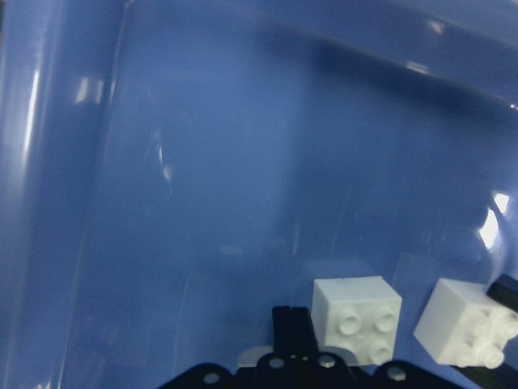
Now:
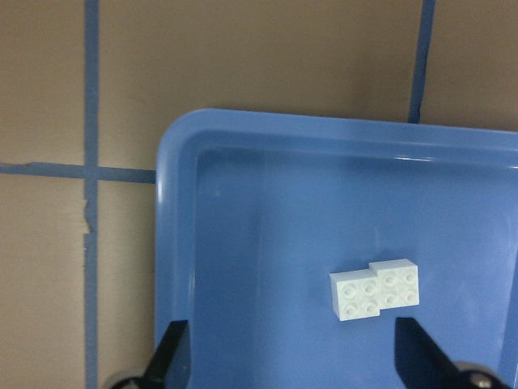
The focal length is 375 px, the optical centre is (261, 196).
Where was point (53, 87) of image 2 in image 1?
out of view
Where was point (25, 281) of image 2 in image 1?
out of view
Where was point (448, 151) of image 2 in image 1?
out of view
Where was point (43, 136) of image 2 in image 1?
out of view
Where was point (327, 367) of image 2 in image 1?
out of view
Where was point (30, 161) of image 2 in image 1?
out of view
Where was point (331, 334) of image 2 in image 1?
hidden
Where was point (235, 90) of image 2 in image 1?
out of view
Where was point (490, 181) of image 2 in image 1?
out of view
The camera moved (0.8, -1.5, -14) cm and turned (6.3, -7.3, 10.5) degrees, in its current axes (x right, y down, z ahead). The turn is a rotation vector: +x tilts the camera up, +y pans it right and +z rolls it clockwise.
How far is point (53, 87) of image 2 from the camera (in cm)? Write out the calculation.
Match in image 1: out of view, so can't triangulate
Depth ≈ 26.5 cm
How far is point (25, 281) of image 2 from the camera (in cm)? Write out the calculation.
Match in image 1: out of view, so can't triangulate
Depth ≈ 28.4 cm
